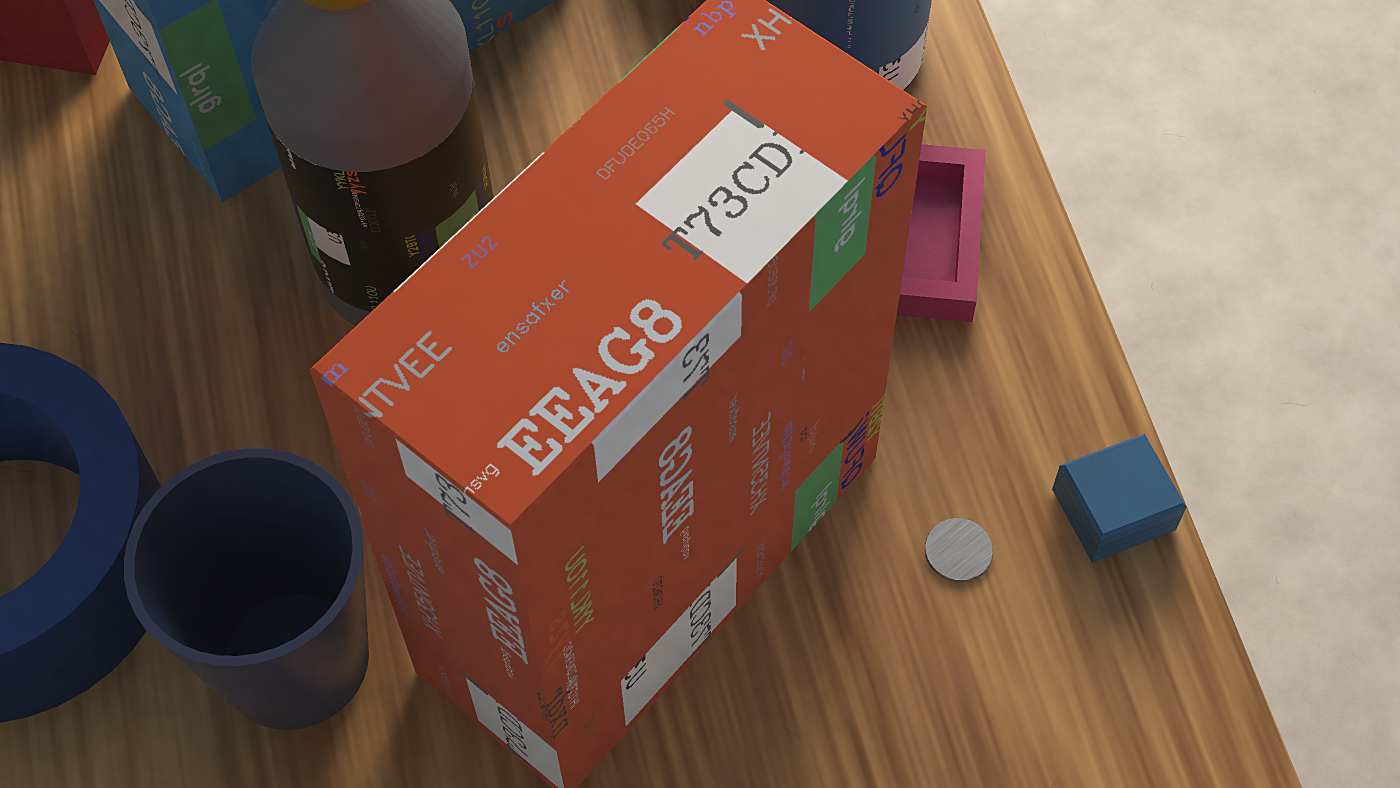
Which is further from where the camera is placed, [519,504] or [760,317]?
[760,317]

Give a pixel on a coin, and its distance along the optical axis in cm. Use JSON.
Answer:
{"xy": [958, 550], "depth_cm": 67.9}

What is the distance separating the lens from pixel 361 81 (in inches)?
24.06

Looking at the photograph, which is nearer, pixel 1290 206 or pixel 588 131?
pixel 588 131

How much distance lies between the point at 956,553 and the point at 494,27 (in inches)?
10.60

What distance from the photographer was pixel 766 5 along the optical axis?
21.26 inches

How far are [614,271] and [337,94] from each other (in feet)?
0.503

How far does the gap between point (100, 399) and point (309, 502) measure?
0.086m

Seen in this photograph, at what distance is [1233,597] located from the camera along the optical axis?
1.430m

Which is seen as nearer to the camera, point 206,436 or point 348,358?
point 348,358

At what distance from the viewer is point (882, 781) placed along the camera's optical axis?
25.34 inches

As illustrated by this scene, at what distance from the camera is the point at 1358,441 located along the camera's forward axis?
1488mm

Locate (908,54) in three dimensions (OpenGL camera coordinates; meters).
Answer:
(0.075, 0.123, -0.748)

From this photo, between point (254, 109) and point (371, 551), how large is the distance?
0.163 meters

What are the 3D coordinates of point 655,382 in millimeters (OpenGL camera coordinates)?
(-10, 3, -487)

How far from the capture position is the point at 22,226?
0.746 metres

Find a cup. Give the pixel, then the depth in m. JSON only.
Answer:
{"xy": [256, 583], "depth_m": 0.660}

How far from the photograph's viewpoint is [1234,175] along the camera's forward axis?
63.00 inches

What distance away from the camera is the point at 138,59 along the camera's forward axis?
0.724m
